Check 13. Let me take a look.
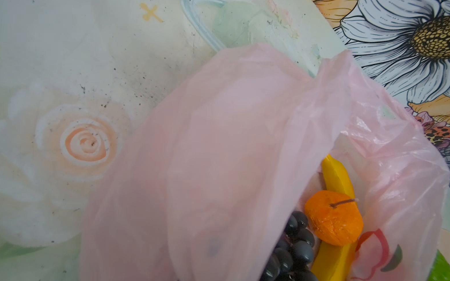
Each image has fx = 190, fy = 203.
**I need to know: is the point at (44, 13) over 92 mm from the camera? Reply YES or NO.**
YES

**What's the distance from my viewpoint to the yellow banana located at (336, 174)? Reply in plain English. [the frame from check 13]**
Somewhere near 265 mm.

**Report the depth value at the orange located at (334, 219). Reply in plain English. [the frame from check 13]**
223 mm from the camera.

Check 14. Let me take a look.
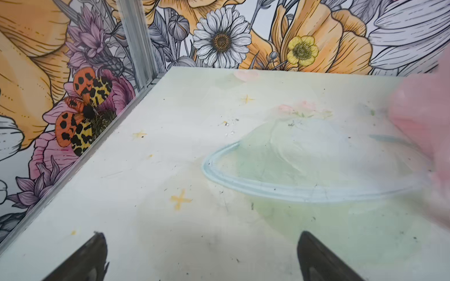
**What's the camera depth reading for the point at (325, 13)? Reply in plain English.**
It's about 369 mm away.

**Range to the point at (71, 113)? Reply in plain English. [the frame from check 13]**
That's 124 mm.

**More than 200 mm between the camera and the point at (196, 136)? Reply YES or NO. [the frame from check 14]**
YES

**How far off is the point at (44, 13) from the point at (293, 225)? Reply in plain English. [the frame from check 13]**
It's about 275 mm.

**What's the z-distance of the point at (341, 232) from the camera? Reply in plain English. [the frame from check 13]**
Estimated at 224 mm.

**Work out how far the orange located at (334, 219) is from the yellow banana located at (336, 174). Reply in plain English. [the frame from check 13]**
Best guess: 62 mm.

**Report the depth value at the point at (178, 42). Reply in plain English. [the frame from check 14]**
Somewhere near 440 mm.

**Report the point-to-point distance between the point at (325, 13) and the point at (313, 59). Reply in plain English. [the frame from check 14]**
~79 mm

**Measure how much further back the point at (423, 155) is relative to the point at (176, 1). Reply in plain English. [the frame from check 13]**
It's 52 mm deeper.

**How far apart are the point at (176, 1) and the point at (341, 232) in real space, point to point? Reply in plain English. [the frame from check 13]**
roughly 293 mm

